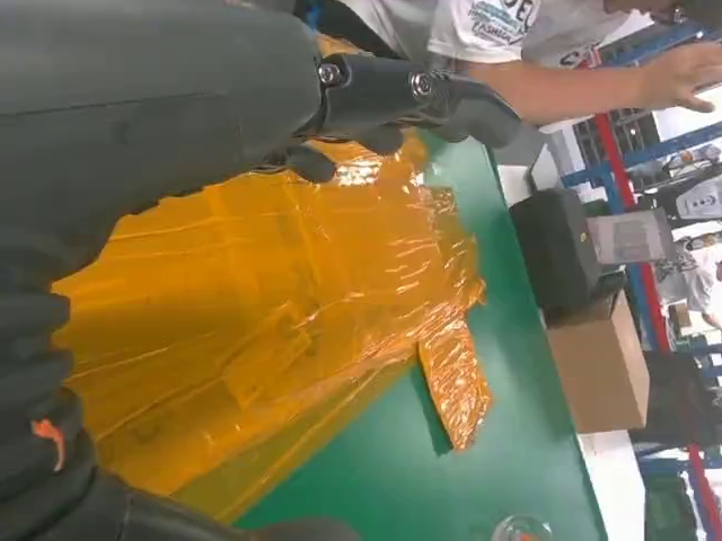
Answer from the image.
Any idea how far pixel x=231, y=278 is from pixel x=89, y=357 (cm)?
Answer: 9.9 cm.
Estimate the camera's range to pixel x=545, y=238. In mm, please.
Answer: 879 mm.
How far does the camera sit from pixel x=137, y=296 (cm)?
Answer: 26.9 cm.
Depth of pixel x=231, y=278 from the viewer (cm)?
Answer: 32.2 cm.
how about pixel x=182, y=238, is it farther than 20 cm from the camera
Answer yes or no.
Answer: Yes.
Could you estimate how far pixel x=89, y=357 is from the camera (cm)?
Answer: 24.3 cm.
